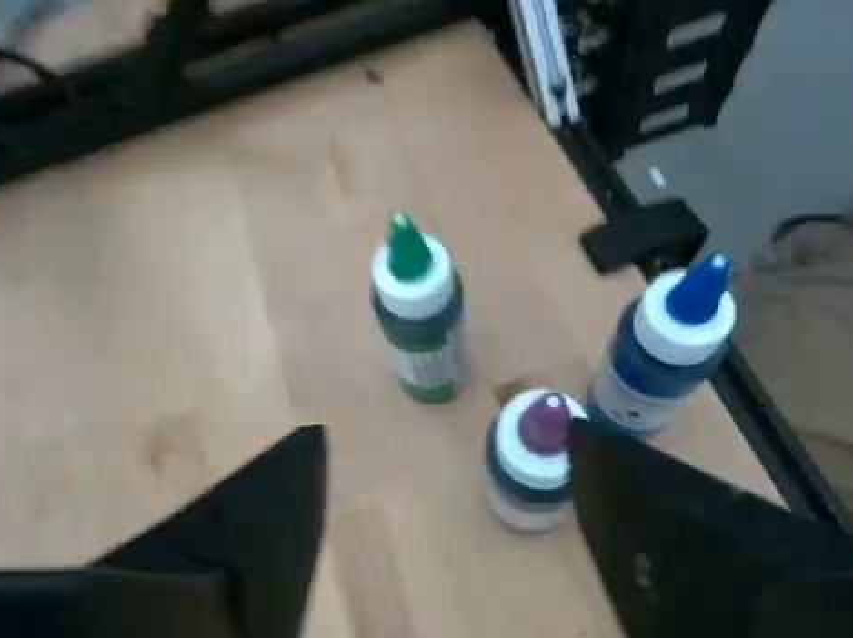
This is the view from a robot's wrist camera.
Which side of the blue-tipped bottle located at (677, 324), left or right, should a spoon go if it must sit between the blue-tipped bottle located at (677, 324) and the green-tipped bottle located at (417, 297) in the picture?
left
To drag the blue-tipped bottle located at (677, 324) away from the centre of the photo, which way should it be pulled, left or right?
right
